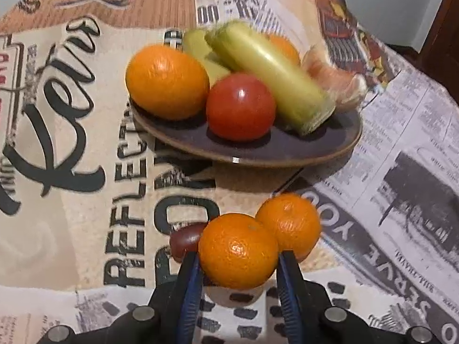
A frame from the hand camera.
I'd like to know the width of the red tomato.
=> about 47 millimetres
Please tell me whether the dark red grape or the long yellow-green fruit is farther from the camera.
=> the long yellow-green fruit
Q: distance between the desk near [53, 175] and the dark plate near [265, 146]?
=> about 152 millimetres
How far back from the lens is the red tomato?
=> about 177 millimetres
